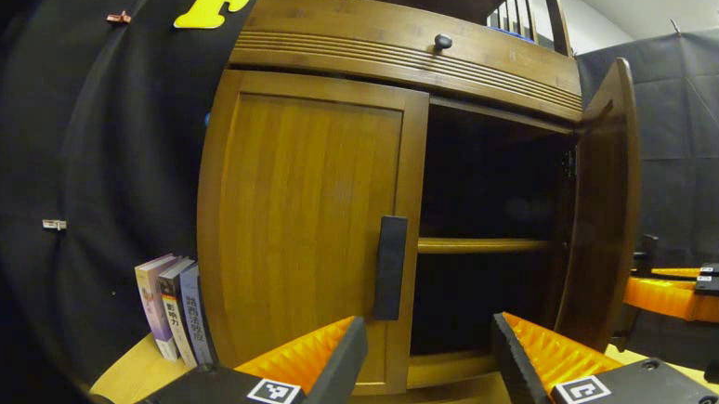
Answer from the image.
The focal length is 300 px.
From this vantage point, how far off is the shelf at pixel 477,245?
[a] 13.9 cm [b] 24.5 cm [c] 43.4 cm
Answer:
c
Depth estimate for the point at 236,32, please.
[a] 213.3 cm [b] 71.5 cm [c] 123.5 cm [d] 368.4 cm
Answer:
b
In this picture, how far from the camera is the point at 405,371?
[a] 68.3 cm [b] 23.1 cm [c] 117.5 cm [d] 39.7 cm
Answer:
d
Please report the distance between the lens and the point at 419,199.
[a] 70.4 cm [b] 38.0 cm
Answer:
b
The point at 477,167 and the point at 564,117: which one is nearer to the camera?
[a] the point at 477,167 [b] the point at 564,117
Answer:
b
Depth to the point at 290,170, please.
[a] 68.2 cm [b] 35.8 cm
Answer:
b
How far is the point at 433,105 from where the picture was taken?
[a] 19.4 cm [b] 39.3 cm
Answer:
b
